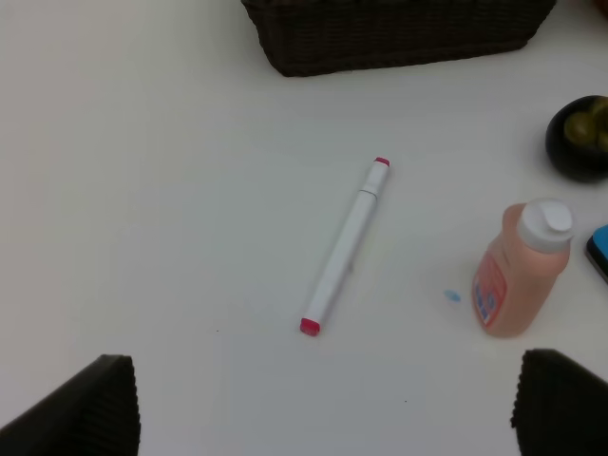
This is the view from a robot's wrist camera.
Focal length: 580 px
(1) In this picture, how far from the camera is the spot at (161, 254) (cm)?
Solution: Depth: 40.2 cm.
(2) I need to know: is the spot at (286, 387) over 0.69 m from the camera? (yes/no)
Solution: No
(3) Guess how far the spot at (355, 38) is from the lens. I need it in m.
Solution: 0.463 m, roughly.
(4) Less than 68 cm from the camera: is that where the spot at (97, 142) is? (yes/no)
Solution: Yes
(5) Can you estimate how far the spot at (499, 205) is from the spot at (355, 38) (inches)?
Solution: ~6.8 in
